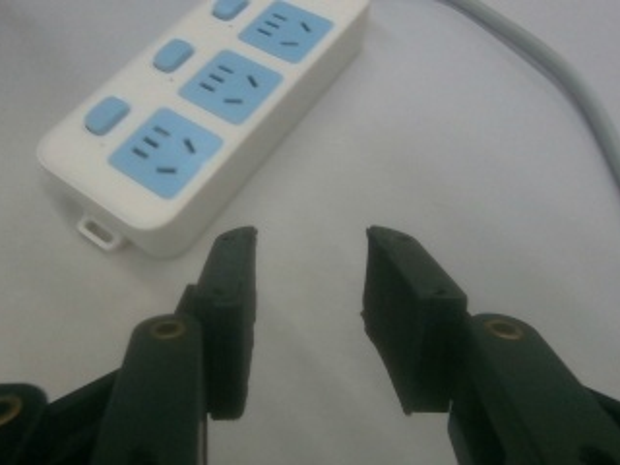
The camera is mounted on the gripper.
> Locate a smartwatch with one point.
not in frame
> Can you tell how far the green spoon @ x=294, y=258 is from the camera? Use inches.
can't see any green spoon
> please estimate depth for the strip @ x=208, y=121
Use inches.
approx. 6.6 inches
